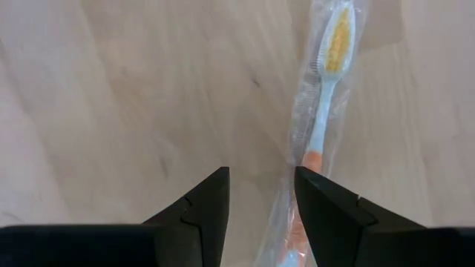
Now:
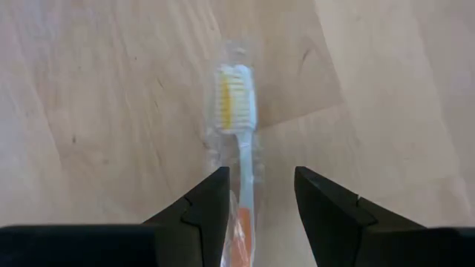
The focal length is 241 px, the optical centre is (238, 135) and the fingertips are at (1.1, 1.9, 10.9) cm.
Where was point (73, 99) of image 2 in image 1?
[122, 30]
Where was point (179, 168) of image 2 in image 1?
[230, 107]
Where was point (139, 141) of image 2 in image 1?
[190, 76]
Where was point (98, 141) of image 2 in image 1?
[147, 74]
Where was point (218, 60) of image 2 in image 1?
out of view
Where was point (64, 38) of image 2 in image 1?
out of view
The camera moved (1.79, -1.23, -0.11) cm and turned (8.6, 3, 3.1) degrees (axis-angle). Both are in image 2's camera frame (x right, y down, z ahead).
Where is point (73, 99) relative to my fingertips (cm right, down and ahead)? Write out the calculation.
Same point in image 1: (122, 30)
Lens distortion: small
Corrected for the turn = (122, 30) rotated by (-8.6, -3, -3.1) degrees = (108, 75)
Parallax in x = 108 - 73 = 35 px
Pixels from centre = 108 - 238 = -130 px
Depth = (focal length * move right - pixels from centre * move ahead) / parallax = (241 * 1.79 - (-130) * (-0.11)) / 35 = (431.39 - 14.3) / 35 = 417.09 / 35 = 11.9 cm
Right of the camera = (x - centre x) * depth / focal length = (73 - 238) * 11.9 / 241 = -8.1 cm
Down from the camera = (y - centre y) * depth / focal length = (99 - 135) * 11.9 / 241 = -1.8 cm
From the fingertips = (right, down, depth) - fingertips = (-8.1, -1.8, 11.9) - (1.1, 1.9, 10.9) = (-9.2, -3.7, 1.0) cm
Would the fingertips close on that exact spot? no
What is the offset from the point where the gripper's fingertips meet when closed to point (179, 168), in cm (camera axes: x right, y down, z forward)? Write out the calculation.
Same point in image 1: (230, 107)
Lens distortion: small
Corrected for the turn = (230, 107) rotated by (-8.6, -3, -3.1) degrees = (217, 144)
Parallax in x = 217 - 179 = 38 px
Pixels from centre = 217 - 238 = -21 px
Depth = (focal length * move right - pixels from centre * move ahead) / parallax = (241 * 1.79 - (-21) * (-0.11)) / 38 = (431.39 - 2.31) / 38 = 429.08 / 38 = 11.3 cm
Right of the camera = (x - centre x) * depth / focal length = (179 - 238) * 11.3 / 241 = -2.8 cm
Down from the camera = (y - centre y) * depth / focal length = (168 - 135) * 11.3 / 241 = 1.5 cm
From the fingertips = (right, down, depth) - fingertips = (-2.8, 1.5, 11.3) - (1.1, 1.9, 10.9) = (-3.9, -0.4, 0.4) cm
Would the fingertips close on that exact spot? maybe
